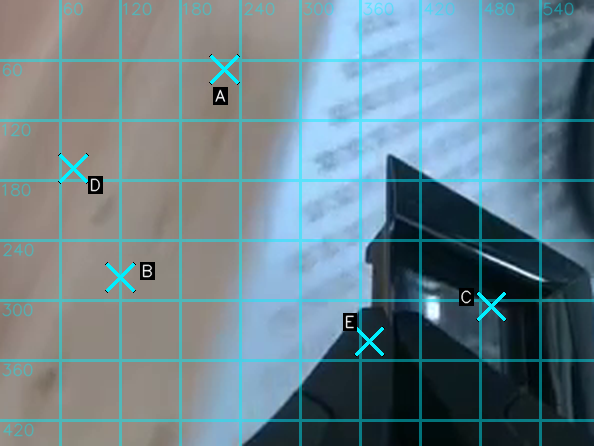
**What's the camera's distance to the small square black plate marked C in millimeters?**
132

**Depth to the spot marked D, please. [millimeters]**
286

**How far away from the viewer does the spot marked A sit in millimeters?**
328

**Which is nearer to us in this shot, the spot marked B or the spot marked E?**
spot marked E

